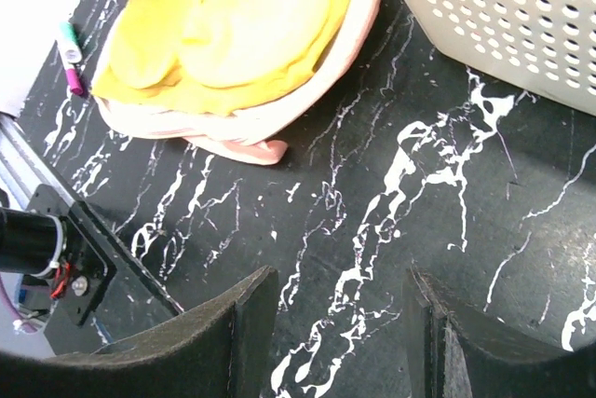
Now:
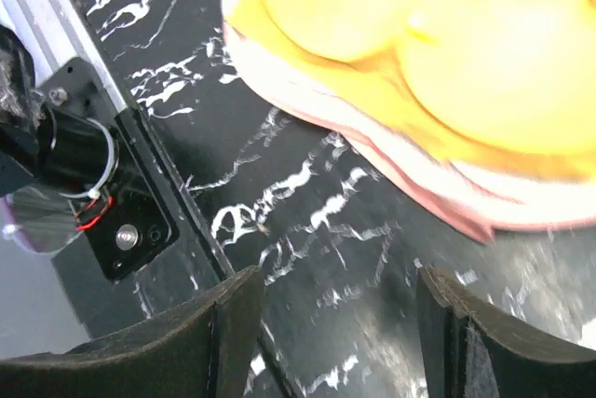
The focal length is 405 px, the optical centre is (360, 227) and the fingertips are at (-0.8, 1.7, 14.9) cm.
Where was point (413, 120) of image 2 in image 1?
[205, 98]
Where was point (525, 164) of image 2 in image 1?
[276, 87]
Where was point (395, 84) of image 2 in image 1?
[192, 81]
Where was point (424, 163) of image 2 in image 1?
[227, 122]
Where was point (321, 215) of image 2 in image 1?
[194, 201]
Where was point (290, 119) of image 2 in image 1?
[162, 149]
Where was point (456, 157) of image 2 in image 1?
[235, 108]
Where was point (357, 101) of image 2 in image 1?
[180, 106]
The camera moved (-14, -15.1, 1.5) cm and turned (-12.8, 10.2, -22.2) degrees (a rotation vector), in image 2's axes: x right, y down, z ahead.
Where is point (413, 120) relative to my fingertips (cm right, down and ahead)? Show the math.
Same point in image 1: (205, 98)
Lens distortion: small
Without the rotation = (205, 98) rotated by (12.8, -10.2, 22.2) degrees = (186, -104)
Parallax in x = 186 - 413 = -227 px
Pixels from centre = 186 - 360 = -174 px
Depth = (focal length * move right - pixels from centre * move ahead) / parallax = (405 * (-14) - (-174) * 1.5) / (-227) = (-5670 - (-261)) / (-227) = -5409 / (-227) = 23.8 cm
Right of the camera = (x - centre x) * depth / focal length = (413 - 360) * 23.8 / 405 = 3.1 cm
Down from the camera = (y - centre y) * depth / focal length = (120 - 227) * 23.8 / 405 = -6.3 cm
Offset = (right, down, depth) - fingertips = (3.1, -6.3, 23.8) - (-0.8, 1.7, 14.9) = (3.9, -8.0, 8.9) cm
Between the fingers? no
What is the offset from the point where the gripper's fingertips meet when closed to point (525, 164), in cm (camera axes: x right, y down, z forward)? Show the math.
Same point in image 1: (276, 87)
Lens distortion: small
Without the rotation = (276, 87) rotated by (12.8, -10.2, 22.2) degrees = (274, -74)
Parallax in x = 274 - 525 = -251 px
Pixels from centre = 274 - 360 = -86 px
Depth = (focal length * move right - pixels from centre * move ahead) / parallax = (405 * (-14) - (-86) * 1.5) / (-251) = (-5670 - (-129)) / (-251) = -5541 / (-251) = 22.1 cm
Right of the camera = (x - centre x) * depth / focal length = (525 - 360) * 22.1 / 405 = 9.0 cm
Down from the camera = (y - centre y) * depth / focal length = (164 - 227) * 22.1 / 405 = -3.4 cm
Offset = (right, down, depth) - fingertips = (9.0, -3.4, 22.1) - (-0.8, 1.7, 14.9) = (9.8, -5.1, 7.2) cm
Between the fingers? no
